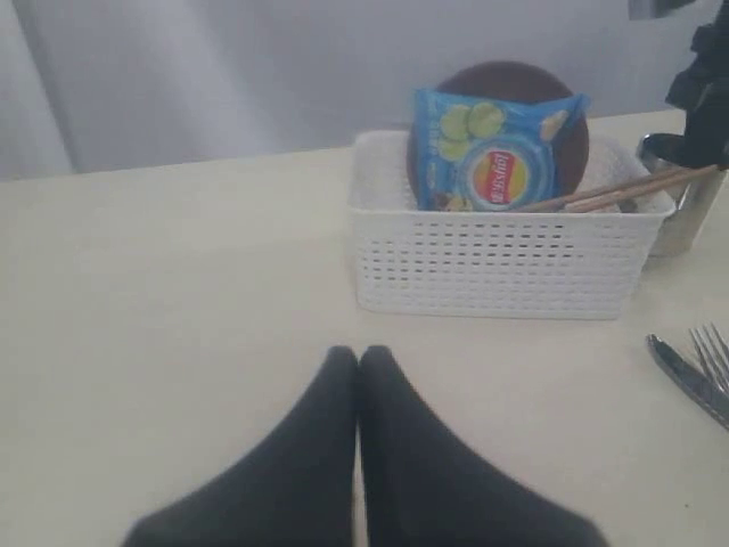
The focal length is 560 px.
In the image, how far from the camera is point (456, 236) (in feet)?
1.218

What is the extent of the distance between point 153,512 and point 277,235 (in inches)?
11.00

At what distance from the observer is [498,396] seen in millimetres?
354

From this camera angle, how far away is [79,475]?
316 millimetres

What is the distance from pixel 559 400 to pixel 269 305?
0.723 ft

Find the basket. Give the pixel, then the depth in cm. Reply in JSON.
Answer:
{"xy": [490, 262], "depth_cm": 38.3}

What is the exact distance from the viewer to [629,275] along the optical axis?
0.387m

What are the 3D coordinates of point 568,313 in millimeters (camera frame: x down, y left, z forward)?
(48, -151, 411)

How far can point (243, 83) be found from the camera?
66.3 centimetres

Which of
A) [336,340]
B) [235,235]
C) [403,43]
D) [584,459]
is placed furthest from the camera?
[403,43]

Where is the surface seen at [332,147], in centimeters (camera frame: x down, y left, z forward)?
(-13.1, 4.0, 72.8)

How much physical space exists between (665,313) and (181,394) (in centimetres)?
34.6

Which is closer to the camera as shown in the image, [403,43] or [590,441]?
[590,441]

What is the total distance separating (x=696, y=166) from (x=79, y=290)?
47.9cm

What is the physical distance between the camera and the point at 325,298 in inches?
17.48

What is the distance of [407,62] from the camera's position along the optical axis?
69.2cm

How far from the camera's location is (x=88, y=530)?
0.288 m

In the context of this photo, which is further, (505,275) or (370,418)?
(505,275)
